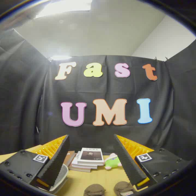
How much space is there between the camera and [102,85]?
1.03 m

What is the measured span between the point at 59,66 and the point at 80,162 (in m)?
1.37

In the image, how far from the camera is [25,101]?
778mm

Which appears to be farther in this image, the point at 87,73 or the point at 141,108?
the point at 87,73

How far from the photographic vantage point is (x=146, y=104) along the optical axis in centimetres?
89.0

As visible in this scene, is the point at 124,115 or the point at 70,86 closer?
the point at 124,115

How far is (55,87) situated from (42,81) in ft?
0.83

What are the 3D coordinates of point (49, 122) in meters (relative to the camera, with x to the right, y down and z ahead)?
(-0.576, 0.337, 0.927)

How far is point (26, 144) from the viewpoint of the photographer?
0.61 metres

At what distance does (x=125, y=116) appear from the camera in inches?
35.11

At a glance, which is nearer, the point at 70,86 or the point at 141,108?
the point at 141,108

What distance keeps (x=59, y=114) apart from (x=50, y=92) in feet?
1.17

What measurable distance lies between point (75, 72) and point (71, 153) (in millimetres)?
1052

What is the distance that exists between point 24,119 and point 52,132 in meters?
0.38

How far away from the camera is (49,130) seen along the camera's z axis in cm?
89.6

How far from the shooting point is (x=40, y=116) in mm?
918

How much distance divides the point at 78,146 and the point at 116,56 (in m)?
1.44

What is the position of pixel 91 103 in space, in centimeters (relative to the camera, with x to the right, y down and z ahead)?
(-7.3, 7.0, 97.2)

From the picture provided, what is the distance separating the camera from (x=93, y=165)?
1.286 feet

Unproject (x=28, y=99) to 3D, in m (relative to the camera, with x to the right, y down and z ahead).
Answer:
(-0.818, 0.007, 0.824)

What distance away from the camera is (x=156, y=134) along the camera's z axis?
29.54 inches
